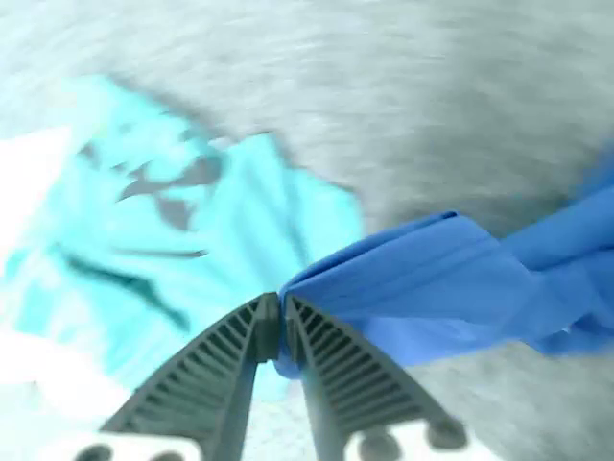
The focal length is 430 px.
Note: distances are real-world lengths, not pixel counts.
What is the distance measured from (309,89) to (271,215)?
0.087m

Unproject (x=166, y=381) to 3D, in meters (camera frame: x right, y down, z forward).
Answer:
(-0.029, 0.032, 0.091)

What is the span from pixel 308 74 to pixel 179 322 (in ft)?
0.589

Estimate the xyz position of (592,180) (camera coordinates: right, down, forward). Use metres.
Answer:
(0.162, -0.029, 0.245)

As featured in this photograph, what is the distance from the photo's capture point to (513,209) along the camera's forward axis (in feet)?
0.835

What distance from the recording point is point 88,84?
0.996 feet

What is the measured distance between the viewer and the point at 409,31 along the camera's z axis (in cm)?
26.5

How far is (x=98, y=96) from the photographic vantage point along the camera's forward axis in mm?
292

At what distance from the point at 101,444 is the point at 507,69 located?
0.270m

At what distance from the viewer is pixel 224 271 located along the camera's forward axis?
257 millimetres

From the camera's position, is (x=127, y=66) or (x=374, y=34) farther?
(x=127, y=66)

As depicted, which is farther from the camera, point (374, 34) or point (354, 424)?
point (374, 34)

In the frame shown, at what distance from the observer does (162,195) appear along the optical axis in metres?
0.264

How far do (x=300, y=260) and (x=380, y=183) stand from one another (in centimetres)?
6.9

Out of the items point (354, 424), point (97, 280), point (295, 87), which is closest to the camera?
point (354, 424)

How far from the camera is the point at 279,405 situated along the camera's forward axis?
286 millimetres

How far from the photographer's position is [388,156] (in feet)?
0.882

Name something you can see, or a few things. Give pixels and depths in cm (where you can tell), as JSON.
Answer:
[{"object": "teal printed shirt", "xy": [183, 231], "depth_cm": 26.0}, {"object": "blue shirt", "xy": [432, 282]}]
